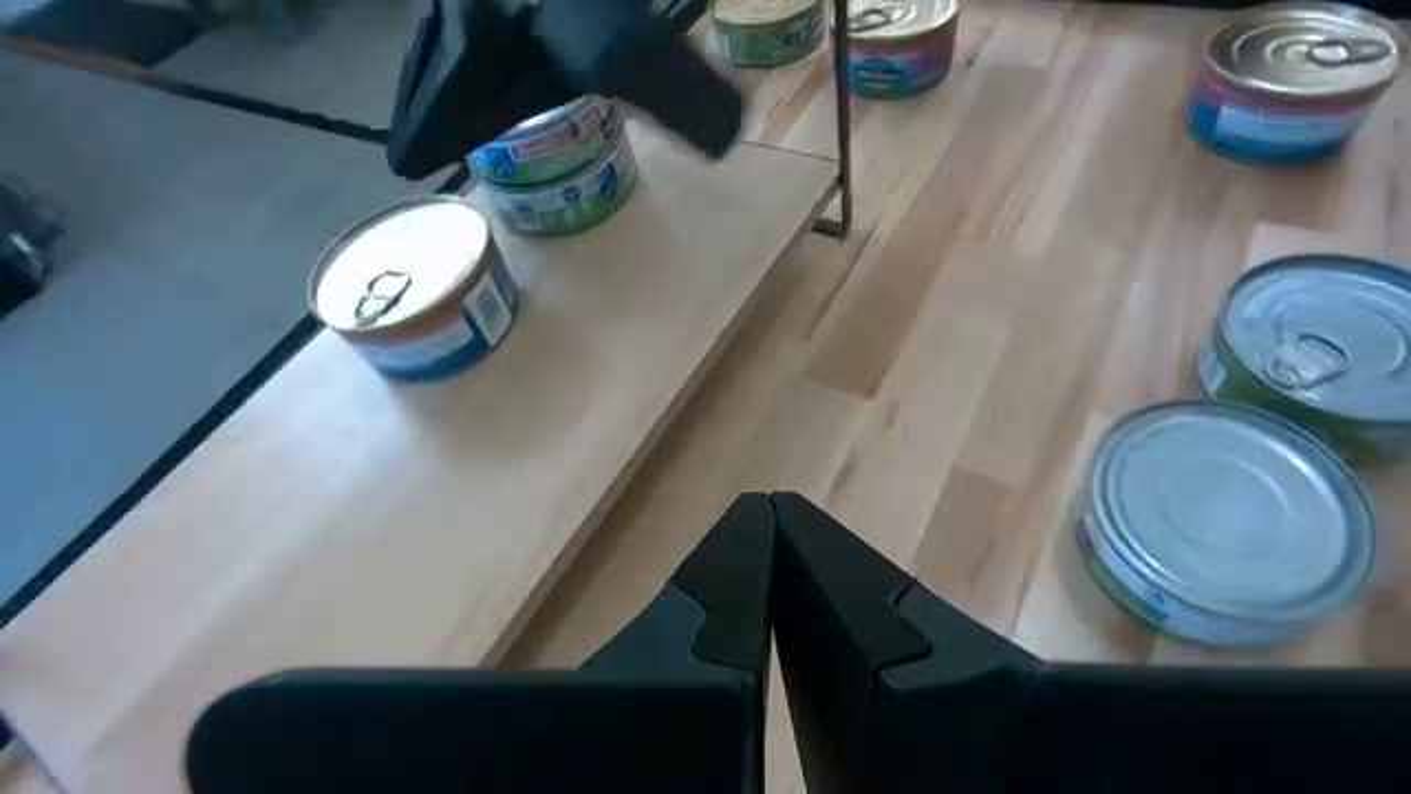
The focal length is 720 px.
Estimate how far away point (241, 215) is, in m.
2.169
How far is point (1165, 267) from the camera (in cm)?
34.8
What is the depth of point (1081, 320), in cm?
33.9
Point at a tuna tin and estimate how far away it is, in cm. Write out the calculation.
Pixel: (413, 294)
Opposite edges: (339, 332), (498, 252)
Size in pixels = sqrt((498 - 339)^2 + (332 - 252)^2) = 178 px
True size: about 7.6 cm
Distance from the camera = focal length * true size / size in pixels = 720 * 7.6 / 178 = 30.7 cm
